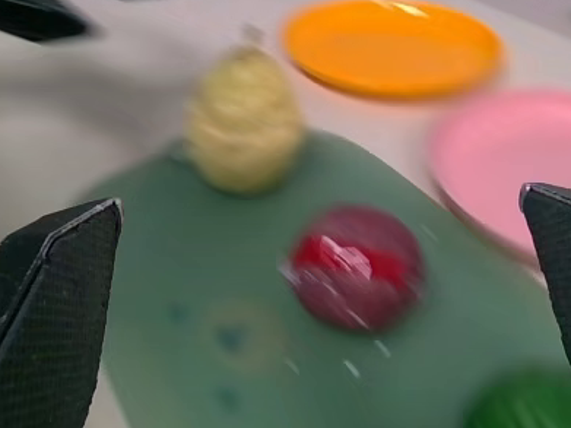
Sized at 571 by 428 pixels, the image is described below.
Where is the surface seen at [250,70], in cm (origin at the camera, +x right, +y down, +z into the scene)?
(-1.9, -7.9, 31.5)

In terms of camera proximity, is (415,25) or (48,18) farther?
(415,25)

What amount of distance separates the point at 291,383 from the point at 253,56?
17.5 cm

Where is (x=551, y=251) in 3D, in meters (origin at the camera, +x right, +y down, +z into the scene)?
(0.043, 0.006, 0.095)

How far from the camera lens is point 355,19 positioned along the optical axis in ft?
1.909

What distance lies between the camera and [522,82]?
0.494 m

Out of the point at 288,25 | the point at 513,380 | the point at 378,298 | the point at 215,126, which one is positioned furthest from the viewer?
the point at 288,25

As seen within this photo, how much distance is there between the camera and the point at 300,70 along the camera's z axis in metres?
0.502

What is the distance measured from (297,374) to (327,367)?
14 millimetres

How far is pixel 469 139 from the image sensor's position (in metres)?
0.409

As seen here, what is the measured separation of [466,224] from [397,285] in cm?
10.3

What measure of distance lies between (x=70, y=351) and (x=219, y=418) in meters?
0.180

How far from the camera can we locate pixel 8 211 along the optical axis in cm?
34.2

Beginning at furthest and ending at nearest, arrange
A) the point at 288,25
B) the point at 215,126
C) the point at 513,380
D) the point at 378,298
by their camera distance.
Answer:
1. the point at 288,25
2. the point at 215,126
3. the point at 378,298
4. the point at 513,380

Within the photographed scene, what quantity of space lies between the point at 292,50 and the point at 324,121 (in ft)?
0.381

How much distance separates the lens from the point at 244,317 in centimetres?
28.4

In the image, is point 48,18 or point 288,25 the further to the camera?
point 288,25

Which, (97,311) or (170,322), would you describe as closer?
(97,311)

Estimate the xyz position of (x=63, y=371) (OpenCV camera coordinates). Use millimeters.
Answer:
(-28, 20, 74)

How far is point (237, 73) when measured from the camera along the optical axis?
312 millimetres

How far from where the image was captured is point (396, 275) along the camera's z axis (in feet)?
0.827

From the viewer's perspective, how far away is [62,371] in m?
0.074

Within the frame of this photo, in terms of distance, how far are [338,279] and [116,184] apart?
17.7 cm
